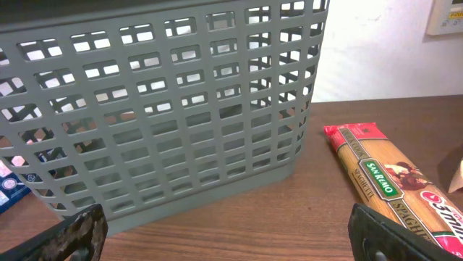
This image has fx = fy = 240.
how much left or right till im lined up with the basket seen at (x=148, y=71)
For the basket seen at (x=148, y=71): 72mm to the left.
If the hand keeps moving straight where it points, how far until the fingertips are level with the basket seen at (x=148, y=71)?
136mm along the approach axis.
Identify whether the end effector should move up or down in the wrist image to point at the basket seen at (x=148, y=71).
The answer is up.
